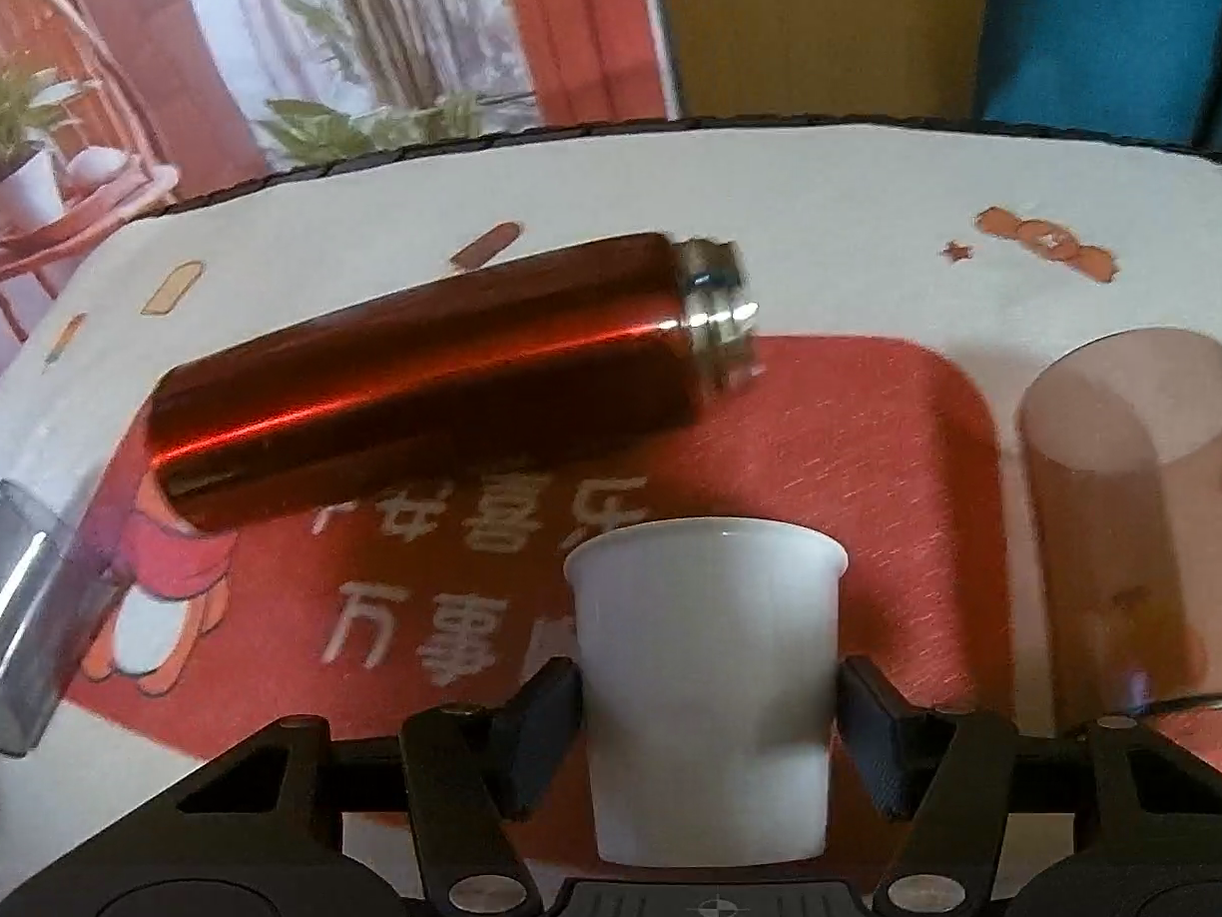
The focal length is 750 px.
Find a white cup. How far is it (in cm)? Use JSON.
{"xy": [707, 624], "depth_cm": 11.8}
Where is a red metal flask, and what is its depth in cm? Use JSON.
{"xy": [546, 359], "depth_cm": 19.4}
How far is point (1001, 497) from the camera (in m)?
0.210
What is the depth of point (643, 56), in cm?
52.1
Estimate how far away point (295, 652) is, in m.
0.210
